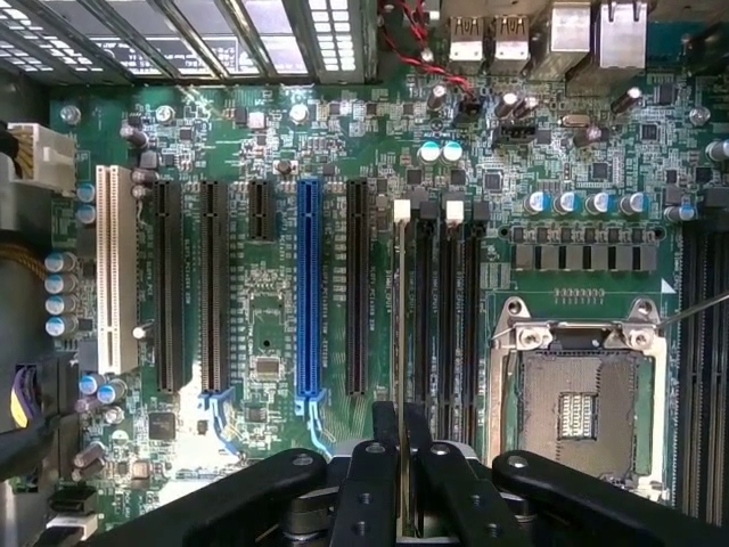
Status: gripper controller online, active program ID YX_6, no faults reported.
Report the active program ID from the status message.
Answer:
The active program ID is YX_6.
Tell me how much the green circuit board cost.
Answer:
I can't tell what the board cost from a photo.
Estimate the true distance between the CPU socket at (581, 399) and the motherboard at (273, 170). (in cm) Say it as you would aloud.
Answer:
seventeen centimetres
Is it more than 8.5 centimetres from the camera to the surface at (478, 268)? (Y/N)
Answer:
Y
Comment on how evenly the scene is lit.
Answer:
Uneven, with a bright glare at lower left.
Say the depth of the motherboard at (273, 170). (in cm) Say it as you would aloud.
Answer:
nineteen centimetres
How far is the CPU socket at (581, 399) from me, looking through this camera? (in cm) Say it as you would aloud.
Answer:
nineteen centimetres
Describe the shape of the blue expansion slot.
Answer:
It is a long, narrow, straight bar.
